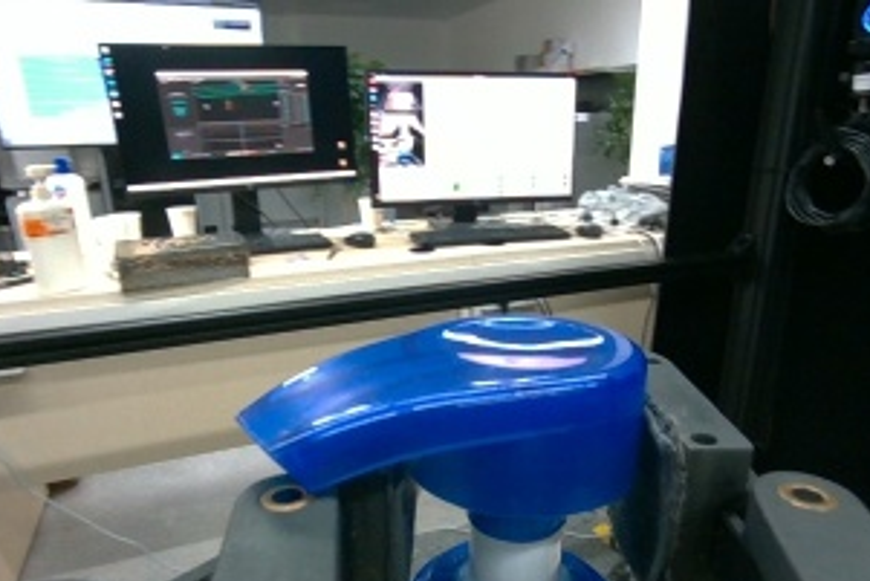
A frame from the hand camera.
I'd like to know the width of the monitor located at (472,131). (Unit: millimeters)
397 millimeters

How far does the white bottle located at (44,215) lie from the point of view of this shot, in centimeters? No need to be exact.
119 centimeters

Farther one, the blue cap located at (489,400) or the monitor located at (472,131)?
The monitor

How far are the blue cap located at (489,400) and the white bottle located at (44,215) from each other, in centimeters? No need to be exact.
139 centimeters

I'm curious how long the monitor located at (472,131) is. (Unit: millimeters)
593 millimeters

